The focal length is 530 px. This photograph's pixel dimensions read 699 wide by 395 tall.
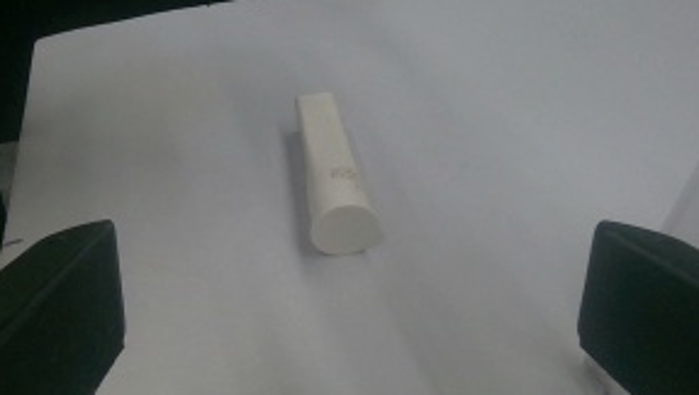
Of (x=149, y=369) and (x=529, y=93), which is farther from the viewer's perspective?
(x=529, y=93)

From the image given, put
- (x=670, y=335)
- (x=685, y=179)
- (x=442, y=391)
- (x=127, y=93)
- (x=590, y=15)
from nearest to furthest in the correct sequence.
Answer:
(x=670, y=335) < (x=442, y=391) < (x=685, y=179) < (x=127, y=93) < (x=590, y=15)

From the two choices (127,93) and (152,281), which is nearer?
(152,281)

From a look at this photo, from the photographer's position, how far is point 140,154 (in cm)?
26.0

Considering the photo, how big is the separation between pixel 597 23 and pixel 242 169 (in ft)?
0.848

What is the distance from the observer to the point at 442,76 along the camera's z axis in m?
0.315

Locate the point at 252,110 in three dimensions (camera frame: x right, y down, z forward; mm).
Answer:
(-54, -47, 288)

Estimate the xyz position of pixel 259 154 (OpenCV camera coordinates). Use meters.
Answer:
(-0.046, -0.021, 0.262)

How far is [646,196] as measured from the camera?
9.51 inches

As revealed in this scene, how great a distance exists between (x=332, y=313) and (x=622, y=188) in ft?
0.468

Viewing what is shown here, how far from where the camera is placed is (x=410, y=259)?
21.4cm

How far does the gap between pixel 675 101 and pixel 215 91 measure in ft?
0.813

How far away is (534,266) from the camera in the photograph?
0.212m

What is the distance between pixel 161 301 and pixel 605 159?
0.684 ft

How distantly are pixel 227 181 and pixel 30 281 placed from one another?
182 mm

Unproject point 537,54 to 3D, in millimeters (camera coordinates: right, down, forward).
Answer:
(111, -85, 332)

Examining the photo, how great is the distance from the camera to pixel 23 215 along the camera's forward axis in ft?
0.747

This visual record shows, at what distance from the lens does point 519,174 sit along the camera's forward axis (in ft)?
0.827

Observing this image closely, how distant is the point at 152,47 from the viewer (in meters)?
0.342

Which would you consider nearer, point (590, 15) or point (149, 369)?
point (149, 369)

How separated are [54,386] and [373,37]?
316mm

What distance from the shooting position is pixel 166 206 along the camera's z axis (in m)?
0.233

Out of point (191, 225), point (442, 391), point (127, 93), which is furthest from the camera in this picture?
point (127, 93)
